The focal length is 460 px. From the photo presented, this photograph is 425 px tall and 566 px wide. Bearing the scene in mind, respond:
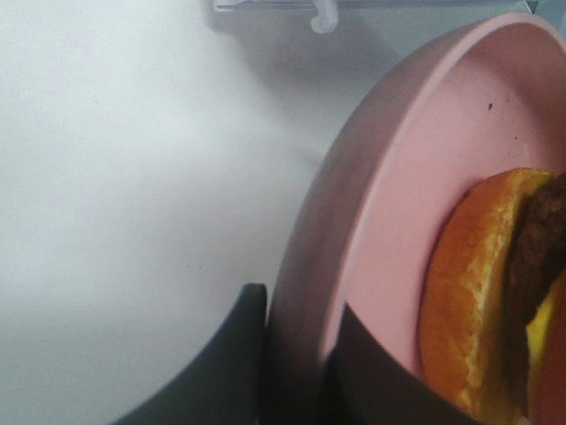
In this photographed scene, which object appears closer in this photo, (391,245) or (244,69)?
(391,245)

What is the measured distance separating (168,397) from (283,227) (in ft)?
0.72

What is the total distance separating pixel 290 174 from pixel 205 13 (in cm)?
10.5

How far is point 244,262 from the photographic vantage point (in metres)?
0.27

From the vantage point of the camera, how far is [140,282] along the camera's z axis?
0.23 meters

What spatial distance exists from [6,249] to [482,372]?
18.7 cm

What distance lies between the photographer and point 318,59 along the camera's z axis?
29.0 centimetres

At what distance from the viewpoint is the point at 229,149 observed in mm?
256

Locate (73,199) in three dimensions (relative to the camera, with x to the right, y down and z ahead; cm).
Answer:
(-9.4, -0.6, 20.9)

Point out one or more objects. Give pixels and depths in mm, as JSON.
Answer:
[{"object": "burger", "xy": [469, 296], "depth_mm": 140}]

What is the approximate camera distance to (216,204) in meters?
0.26

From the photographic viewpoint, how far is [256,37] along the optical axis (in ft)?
0.85

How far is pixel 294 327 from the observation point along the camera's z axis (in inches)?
3.37

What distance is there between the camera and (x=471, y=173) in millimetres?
163

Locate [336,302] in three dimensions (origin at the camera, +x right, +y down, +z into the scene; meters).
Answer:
(0.009, 0.016, 0.080)

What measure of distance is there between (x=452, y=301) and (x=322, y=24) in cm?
11.8

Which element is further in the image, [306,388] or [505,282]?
[505,282]

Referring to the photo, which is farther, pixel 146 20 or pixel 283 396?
pixel 146 20
